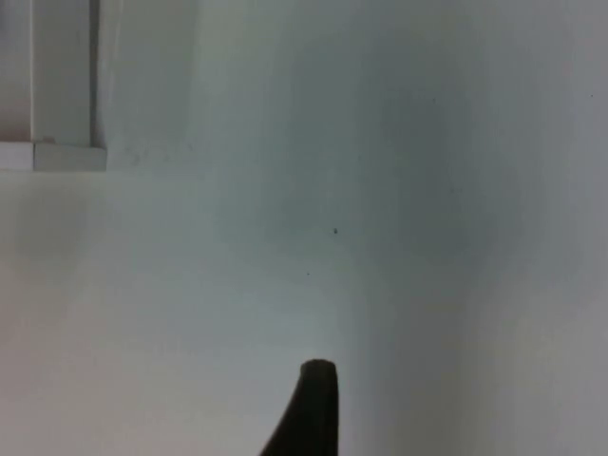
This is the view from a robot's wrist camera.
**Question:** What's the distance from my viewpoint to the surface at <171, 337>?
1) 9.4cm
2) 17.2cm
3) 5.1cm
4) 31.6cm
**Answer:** 4

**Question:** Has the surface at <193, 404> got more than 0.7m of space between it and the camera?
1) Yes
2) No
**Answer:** 2

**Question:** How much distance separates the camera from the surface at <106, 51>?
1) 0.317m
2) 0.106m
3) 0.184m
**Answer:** 1

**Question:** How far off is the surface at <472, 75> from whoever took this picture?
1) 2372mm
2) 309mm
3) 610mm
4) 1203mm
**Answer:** 2

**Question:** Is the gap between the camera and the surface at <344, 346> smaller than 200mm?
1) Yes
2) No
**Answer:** 2

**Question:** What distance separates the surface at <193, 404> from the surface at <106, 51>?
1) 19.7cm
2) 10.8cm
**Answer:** 1

